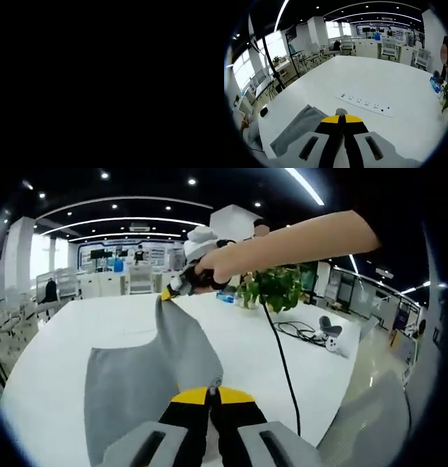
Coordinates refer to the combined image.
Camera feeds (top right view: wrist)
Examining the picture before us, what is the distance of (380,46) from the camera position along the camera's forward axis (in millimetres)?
2170

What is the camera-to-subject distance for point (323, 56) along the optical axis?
376.2cm

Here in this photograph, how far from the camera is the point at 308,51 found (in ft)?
14.113

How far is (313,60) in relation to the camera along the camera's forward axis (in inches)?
117.54

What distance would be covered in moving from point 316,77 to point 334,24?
6.010m

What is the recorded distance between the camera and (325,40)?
400.0 centimetres

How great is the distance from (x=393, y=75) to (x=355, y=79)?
11.45 inches

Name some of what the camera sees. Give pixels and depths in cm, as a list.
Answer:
- white power strip (366, 103): 30.0 cm
- towel (295, 129): 23.1 cm
- table (371, 80): 42.6 cm

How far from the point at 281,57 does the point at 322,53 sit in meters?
2.072

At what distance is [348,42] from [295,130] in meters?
2.779

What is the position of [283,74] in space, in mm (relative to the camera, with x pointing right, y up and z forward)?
(-2848, 372, 2950)

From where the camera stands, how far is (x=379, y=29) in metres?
3.848

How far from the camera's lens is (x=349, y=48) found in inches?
96.53

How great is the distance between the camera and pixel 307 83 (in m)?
0.523

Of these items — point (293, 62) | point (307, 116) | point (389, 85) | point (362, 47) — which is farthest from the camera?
point (362, 47)

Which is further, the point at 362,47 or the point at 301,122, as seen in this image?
the point at 362,47

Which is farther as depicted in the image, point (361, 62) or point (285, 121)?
point (361, 62)

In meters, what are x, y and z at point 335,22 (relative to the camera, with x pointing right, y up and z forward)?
(-0.336, 4.782, 4.543)
